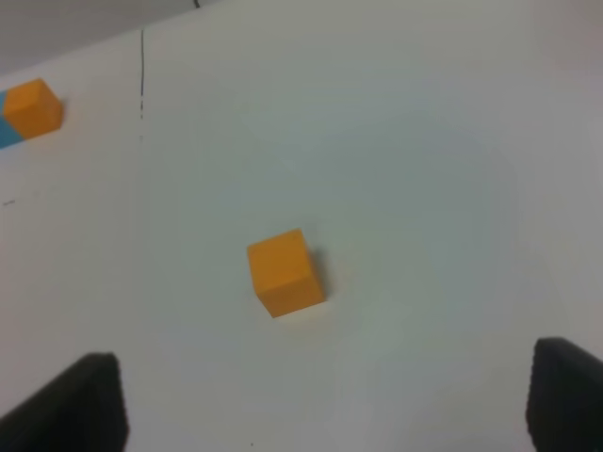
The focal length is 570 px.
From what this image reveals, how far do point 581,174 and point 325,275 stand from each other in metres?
0.203

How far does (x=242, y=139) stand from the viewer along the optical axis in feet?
1.759

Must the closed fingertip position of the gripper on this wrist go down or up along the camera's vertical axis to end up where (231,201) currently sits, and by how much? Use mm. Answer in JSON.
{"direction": "up", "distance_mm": 51}

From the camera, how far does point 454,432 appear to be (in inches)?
13.32

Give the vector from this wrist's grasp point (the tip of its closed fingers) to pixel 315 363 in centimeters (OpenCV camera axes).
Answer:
(0.5, 6.1, 26.5)

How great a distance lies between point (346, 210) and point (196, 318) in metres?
0.143

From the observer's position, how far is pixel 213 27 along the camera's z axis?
660 mm

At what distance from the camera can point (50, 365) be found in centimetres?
42.2

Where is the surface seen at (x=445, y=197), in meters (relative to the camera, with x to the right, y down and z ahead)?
(0.109, -0.023, 0.443)

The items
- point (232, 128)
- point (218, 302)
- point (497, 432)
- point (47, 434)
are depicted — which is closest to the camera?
point (47, 434)

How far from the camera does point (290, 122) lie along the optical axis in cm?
53.8

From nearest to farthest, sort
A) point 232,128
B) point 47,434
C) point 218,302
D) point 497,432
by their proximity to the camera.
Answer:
point 47,434, point 497,432, point 218,302, point 232,128

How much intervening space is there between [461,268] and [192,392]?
203 mm

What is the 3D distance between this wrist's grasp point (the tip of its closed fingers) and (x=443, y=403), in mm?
256

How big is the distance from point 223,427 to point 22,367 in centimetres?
16.6

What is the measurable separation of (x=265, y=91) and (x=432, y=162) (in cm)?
19.5

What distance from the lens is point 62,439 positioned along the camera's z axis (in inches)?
3.67

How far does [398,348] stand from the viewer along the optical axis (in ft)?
1.239

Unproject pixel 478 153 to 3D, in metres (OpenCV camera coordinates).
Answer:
(0.140, -0.059, 0.463)

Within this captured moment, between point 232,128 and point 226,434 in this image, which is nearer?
point 226,434

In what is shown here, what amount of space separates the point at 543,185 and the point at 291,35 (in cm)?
32.5

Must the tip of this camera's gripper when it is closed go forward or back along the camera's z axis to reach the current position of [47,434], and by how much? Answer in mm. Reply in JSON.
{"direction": "back", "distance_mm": 31}

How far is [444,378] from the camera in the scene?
358 millimetres

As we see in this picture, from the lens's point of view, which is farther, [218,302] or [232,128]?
[232,128]

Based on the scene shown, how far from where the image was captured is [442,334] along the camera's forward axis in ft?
1.233

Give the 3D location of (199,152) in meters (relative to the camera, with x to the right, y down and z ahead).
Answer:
(-0.097, -0.070, 0.536)

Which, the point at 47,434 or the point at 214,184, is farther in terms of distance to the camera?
the point at 214,184
